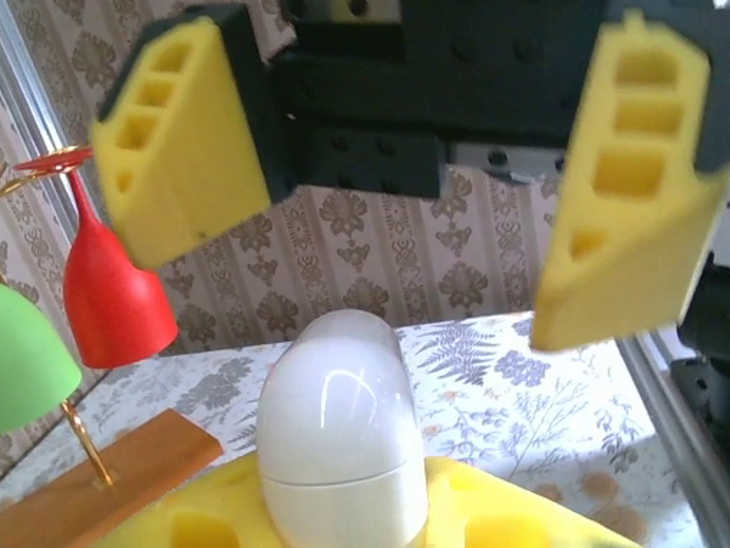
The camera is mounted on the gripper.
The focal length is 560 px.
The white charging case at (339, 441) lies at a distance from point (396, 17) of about 130 mm.
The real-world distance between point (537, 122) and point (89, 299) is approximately 391 mm.
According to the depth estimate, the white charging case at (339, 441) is 63 mm from the camera.
